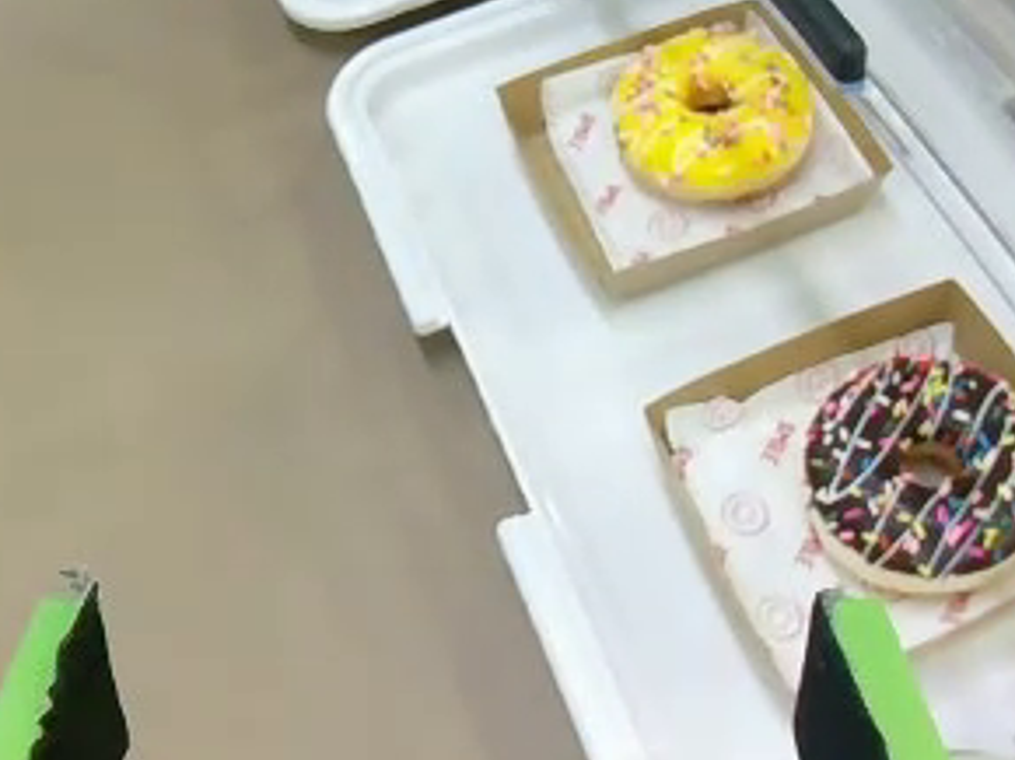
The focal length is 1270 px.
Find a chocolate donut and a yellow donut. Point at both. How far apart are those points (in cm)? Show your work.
Chocolate donut: at (929, 453), depth: about 43.7 cm
Yellow donut: at (712, 110), depth: about 57.7 cm
Offset in the image plane: about 15.0 cm
Depth offset = 57.7 - 43.7 = 14.0 cm
Total distance = sqrt(offset in the image plane^2 + depth offset^2) = sqrt(15.0^2 + 14.0^2) = 20.5 cm
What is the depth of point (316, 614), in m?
0.495
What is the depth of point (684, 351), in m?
0.524
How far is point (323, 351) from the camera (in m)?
0.574
